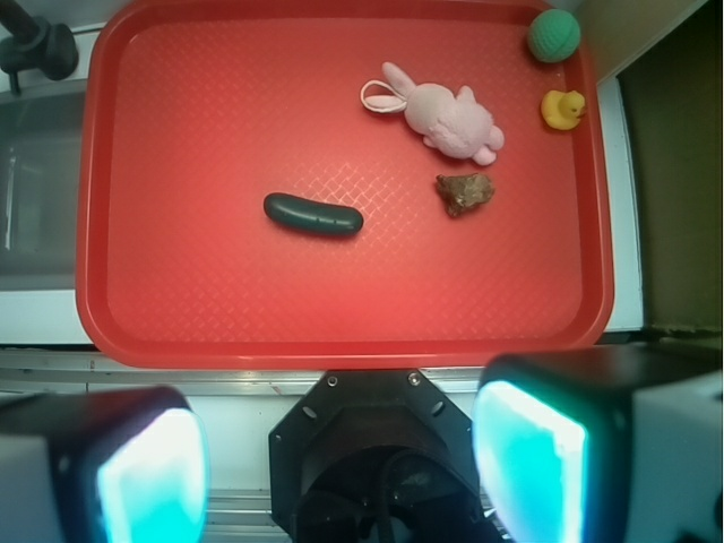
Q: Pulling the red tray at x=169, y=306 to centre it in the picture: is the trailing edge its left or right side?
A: left
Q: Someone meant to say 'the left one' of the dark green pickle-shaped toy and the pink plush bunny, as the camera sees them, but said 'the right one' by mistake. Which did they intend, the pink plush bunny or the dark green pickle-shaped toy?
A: the dark green pickle-shaped toy
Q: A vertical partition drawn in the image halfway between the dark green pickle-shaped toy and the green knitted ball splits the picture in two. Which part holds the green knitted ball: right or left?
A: right
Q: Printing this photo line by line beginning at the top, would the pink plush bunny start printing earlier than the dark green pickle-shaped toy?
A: yes
